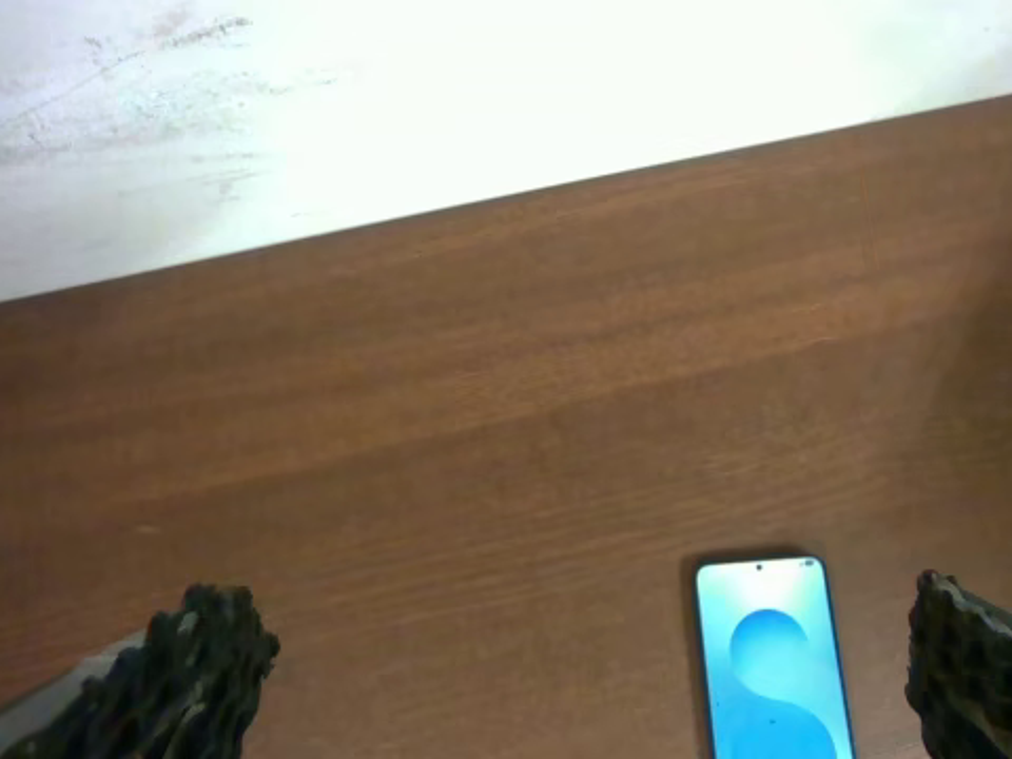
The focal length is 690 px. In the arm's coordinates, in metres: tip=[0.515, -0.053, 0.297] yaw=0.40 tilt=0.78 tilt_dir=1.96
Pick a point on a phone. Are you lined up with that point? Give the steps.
Phone: at (766, 610)
Spot straight below the gripper: (580, 611)
Gap right in the picture ≈ 0.103 m
Gap up in the picture ≈ 0.001 m
Picture right, in the arm's axes = (cos(yaw), sin(yaw)) = (cos(0.40), sin(0.40)) = (0.921, 0.389)
Picture up, in the arm's axes = (-sin(yaw), cos(yaw)) = (-0.389, 0.921)
Move = gap right × picture right + gap up × picture up = 0.103 × (0.921, 0.389) + 0.001 × (-0.389, 0.921) = (0.094, 0.041) m
Goal = tip + move = (0.515, -0.053) + (0.094, 0.041) = (0.609, -0.012) m
Distance to move = √(0.094² + 0.041²) = 0.103 m
Lined up (within 0.02 m)? 0.103 ≥ 0.02, so no
